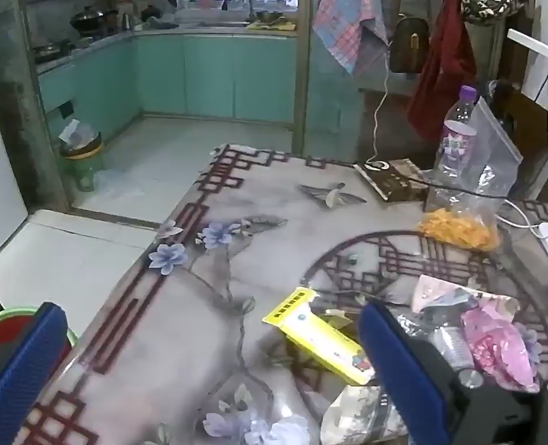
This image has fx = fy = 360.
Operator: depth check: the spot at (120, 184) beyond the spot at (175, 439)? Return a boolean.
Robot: True
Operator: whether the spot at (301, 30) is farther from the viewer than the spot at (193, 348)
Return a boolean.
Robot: True
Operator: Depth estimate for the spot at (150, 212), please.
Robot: It's about 1.777 m away.
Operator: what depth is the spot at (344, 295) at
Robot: Close to 0.483 m.
